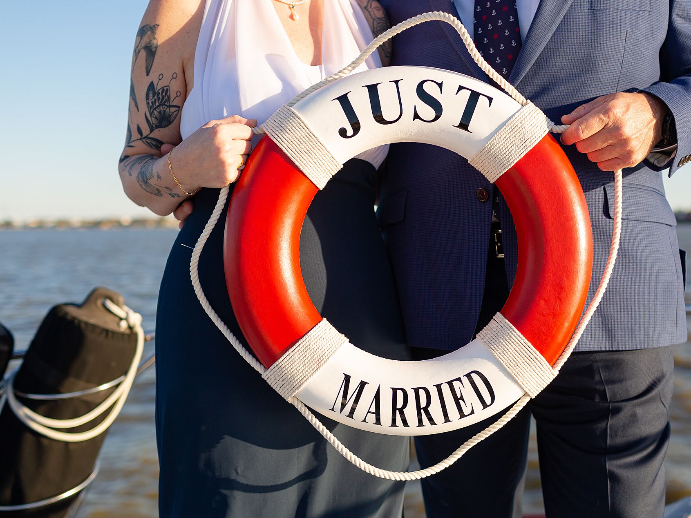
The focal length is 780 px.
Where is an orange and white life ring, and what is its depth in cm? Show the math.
Pixel: (302, 177)
Edges: (361, 426), (452, 73)
Apparent size = sqrt((452 - 361)^2 + (426 - 73)^2) = 365 px
Physical size ≈ 45.5 cm
Distance from the camera = focal length * physical size / apparent size = 780 * 45.5 / 365 = 97.2 cm
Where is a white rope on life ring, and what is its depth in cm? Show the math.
Pixel: (324, 173)
Edges: (393, 29), (403, 480)
Apparent size = sqrt((403 - 393)^2 + (480 - 29)^2) = 451 px
Physical size ≈ 56.2 cm
Distance from the camera = focal length * physical size / apparent size = 780 * 56.2 / 451 = 97.2 cm
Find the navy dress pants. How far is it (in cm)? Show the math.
Pixel: (569, 445)
Edges: (427, 511), (667, 403)
Apparent size = sqrt((667 - 427)^2 + (511 - 403)^2) = 263 px
Physical size ≈ 34.5 cm
Distance from the camera = focal length * physical size / apparent size = 780 * 34.5 / 263 = 102.3 cm
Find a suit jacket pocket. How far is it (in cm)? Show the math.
Pixel: (640, 204)
Edges: (604, 195), (674, 214)
Apparent size = sqrt((674 - 604)^2 + (214 - 195)^2) = 73 px
Physical size ≈ 9.2 cm
Distance from the camera = focal length * physical size / apparent size = 780 * 9.2 / 73 = 98.3 cm
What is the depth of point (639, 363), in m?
0.995
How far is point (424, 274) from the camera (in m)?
1.056
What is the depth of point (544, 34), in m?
0.967
